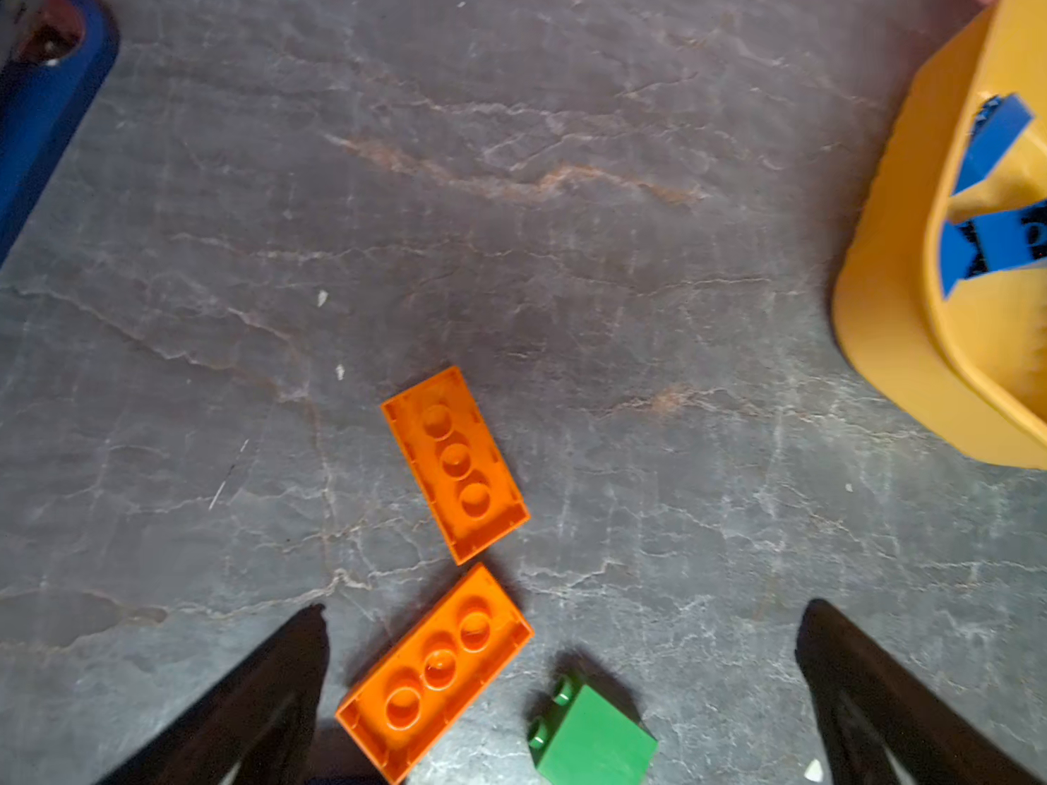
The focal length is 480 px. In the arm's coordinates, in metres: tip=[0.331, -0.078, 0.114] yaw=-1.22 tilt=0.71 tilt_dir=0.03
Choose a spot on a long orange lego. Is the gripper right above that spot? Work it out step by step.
Long orange lego: pixel (430, 677)
Where the gripper would land: (490, 546)
Offset right in the picture: about -0.022 m
Offset up in the picture: about -0.041 m
Picture right, in the arm's axes = (cos(yaw), sin(yaw)) = (cos(-1.22), sin(-1.22)) = (0.344, -0.939)
Picture up, in the arm's axes = (-sin(yaw), cos(yaw)) = (0.939, 0.344)
Move = offset right * picture right + offset up * picture up = -0.022 * (0.344, -0.939) + (-0.041) * (0.939, 0.344) = (-0.046, 0.007) m
Goal = tip + move = (0.331, -0.078) + (-0.046, 0.007) = (0.285, -0.071) m
Length of the move = sqrt((-0.046)^2 + 0.007^2) = 0.047 m
Lined up (within 0.02 m)? 0.047 >= 0.02, so no
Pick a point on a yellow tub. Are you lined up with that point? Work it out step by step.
Yellow tub: pixel (1046, 368)
Where the gripper would land: (490, 546)
Offset right in the picture: about 0.321 m
Offset up in the picture: about 0.078 m
Picture right, in the arm's axes = (cos(yaw), sin(yaw)) = (cos(-1.22), sin(-1.22)) = (0.344, -0.939)
Picture up, in the arm's axes = (-sin(yaw), cos(yaw)) = (0.939, 0.344)
Move = offset right * picture right + offset up * picture up = 0.321 * (0.344, -0.939) + 0.078 * (0.939, 0.344) = (0.184, -0.275) m
Goal = tip + move = (0.331, -0.078) + (0.184, -0.275) = (0.515, -0.353) m
Length of the move = sqrt(0.184^2 + (-0.275)^2) = 0.331 m
Lined up (within 0.02 m)? 0.331 >= 0.02, so no
